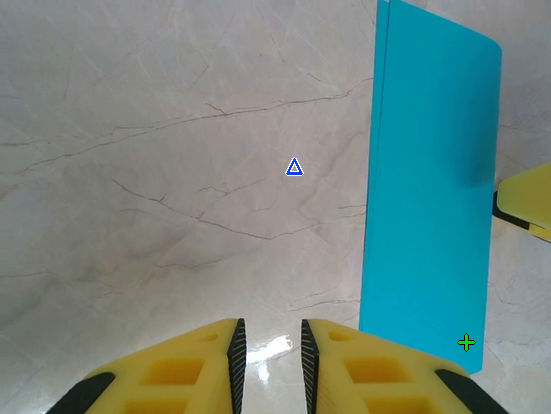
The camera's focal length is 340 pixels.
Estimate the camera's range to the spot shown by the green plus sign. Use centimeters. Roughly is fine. 19 cm
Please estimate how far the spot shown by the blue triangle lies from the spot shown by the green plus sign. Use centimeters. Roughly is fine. 15 cm
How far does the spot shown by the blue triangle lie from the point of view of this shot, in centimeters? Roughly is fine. 14 cm
